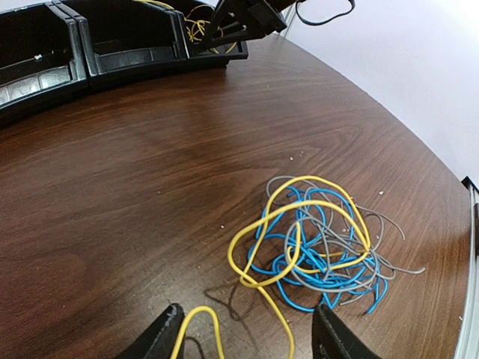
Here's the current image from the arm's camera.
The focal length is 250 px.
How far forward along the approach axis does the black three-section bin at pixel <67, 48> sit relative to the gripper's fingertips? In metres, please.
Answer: 0.143 metres
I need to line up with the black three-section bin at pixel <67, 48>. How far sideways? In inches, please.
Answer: 6.6 inches to the left
